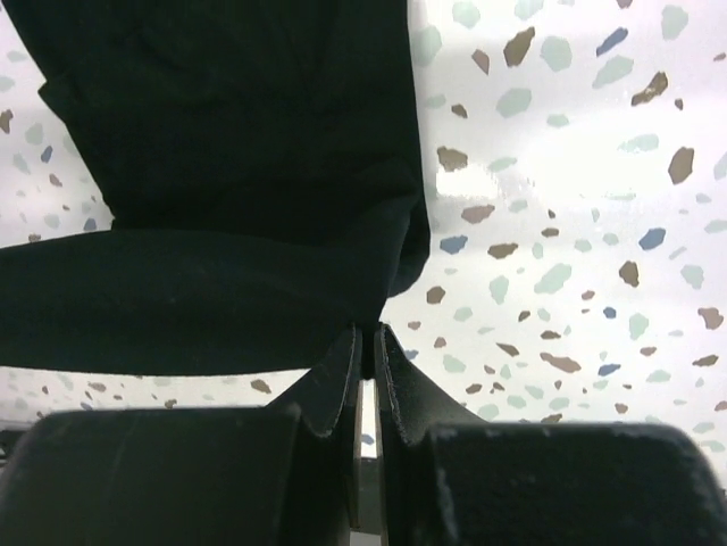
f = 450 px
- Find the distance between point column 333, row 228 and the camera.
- Approximately 28.6 cm
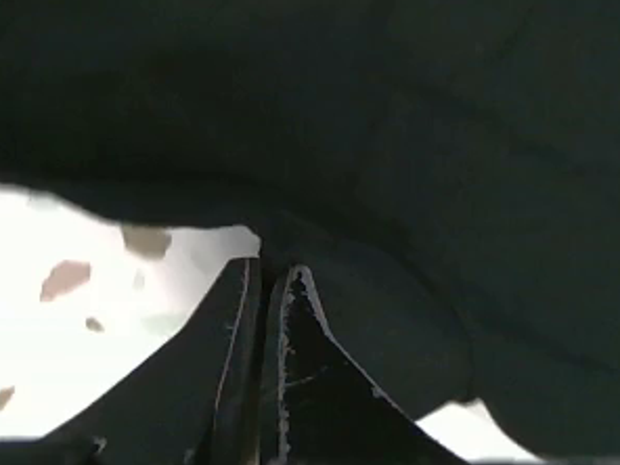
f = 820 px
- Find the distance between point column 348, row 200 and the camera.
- Approximately 32.2 cm
